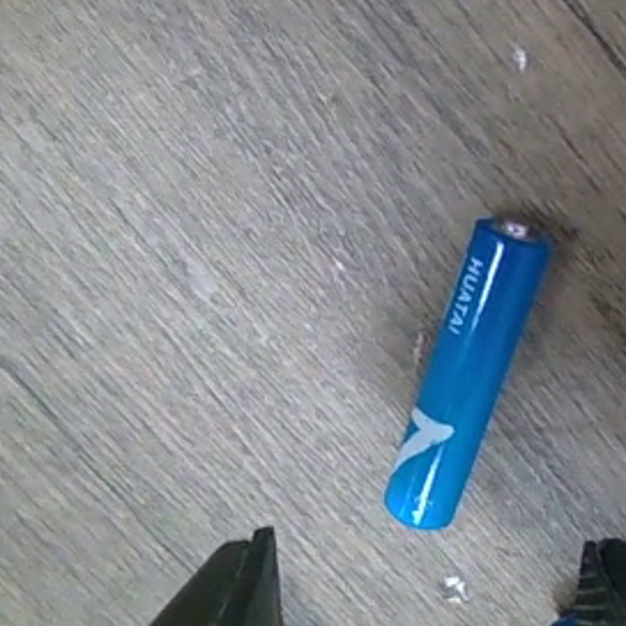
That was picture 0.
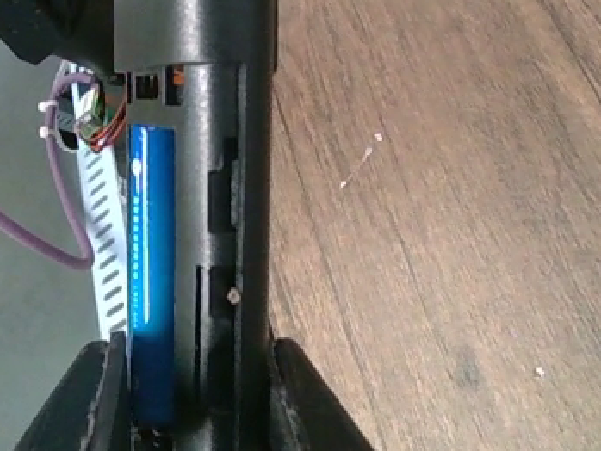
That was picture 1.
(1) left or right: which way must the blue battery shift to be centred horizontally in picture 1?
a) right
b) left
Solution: a)
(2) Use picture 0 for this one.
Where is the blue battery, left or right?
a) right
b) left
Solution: a)
